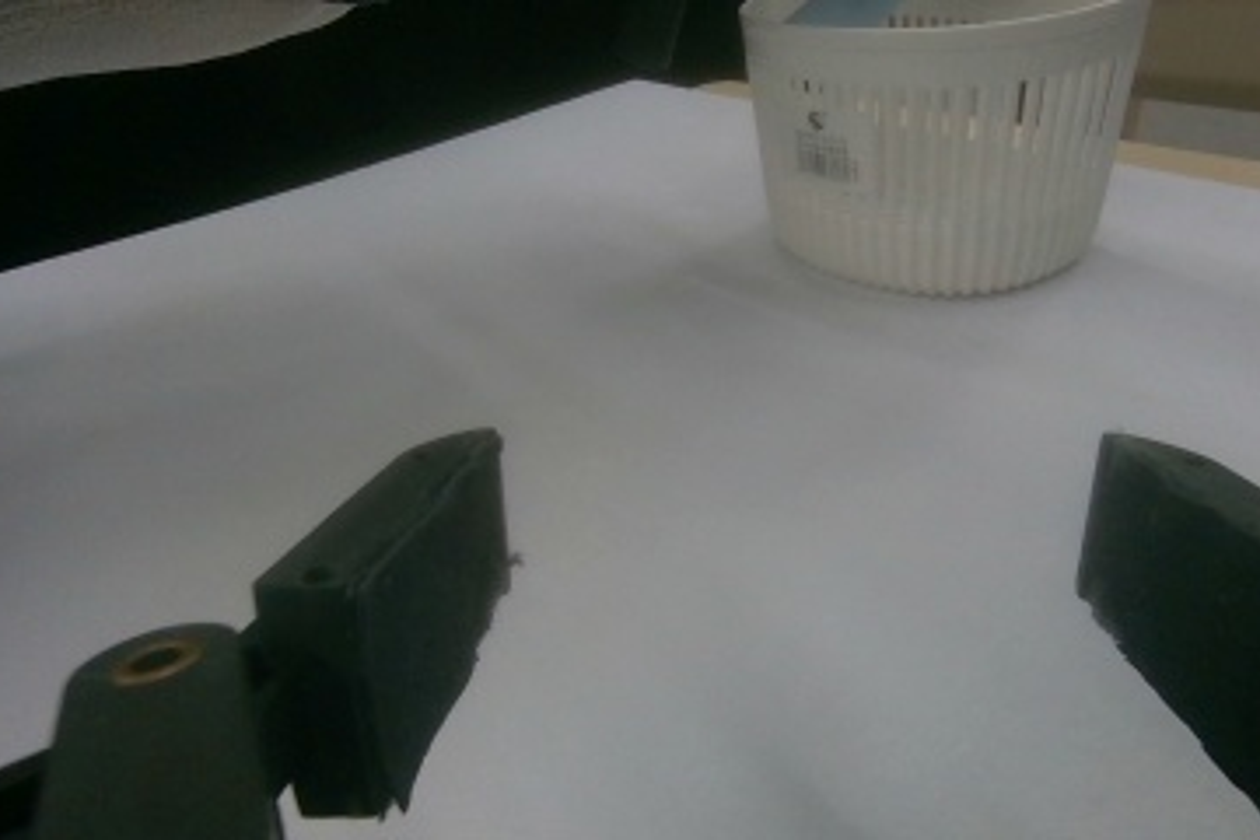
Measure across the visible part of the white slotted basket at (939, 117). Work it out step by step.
True size ≈ 13.7 cm
Edges: (761, 148), (1114, 148)
Size in the image = 1114 - 761 = 353 px
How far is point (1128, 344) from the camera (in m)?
0.271
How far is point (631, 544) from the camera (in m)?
0.219
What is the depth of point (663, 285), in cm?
34.9
